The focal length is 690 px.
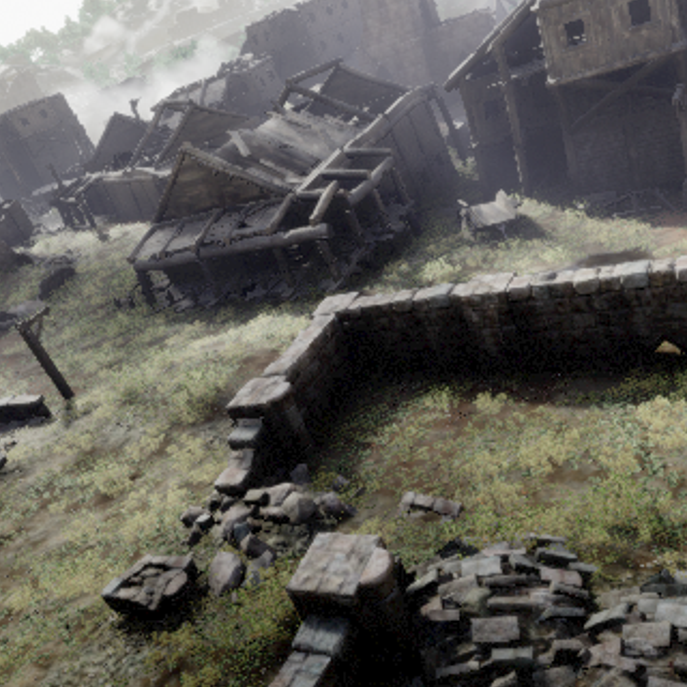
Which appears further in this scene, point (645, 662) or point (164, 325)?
point (164, 325)

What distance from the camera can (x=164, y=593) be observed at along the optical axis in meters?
13.7

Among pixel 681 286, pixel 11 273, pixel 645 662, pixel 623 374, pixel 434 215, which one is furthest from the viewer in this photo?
pixel 11 273

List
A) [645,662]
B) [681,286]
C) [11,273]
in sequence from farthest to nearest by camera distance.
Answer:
1. [11,273]
2. [681,286]
3. [645,662]

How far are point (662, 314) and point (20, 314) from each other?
106 feet

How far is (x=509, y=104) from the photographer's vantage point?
30.7 m

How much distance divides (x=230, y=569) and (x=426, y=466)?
499 centimetres

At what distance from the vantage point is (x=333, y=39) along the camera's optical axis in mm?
71471

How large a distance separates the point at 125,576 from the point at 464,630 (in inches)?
289

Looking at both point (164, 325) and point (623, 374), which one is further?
point (164, 325)

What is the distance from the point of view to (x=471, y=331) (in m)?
19.0

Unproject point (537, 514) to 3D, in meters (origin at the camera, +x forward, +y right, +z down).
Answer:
(13.00, 3.76, 3.30)

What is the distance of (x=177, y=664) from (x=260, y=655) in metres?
1.60

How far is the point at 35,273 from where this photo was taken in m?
41.5

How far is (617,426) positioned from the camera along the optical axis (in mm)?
15328

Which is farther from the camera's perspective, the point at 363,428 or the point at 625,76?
the point at 625,76

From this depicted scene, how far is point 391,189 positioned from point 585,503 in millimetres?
25601

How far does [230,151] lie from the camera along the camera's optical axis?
105 feet

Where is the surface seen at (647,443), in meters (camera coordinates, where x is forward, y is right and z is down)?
(14.52, 6.57, 2.17)

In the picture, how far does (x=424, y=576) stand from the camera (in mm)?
12361

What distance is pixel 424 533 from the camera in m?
13.9

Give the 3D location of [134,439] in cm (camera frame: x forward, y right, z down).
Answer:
(2105, -632, 292)

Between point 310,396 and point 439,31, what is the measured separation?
47.7m
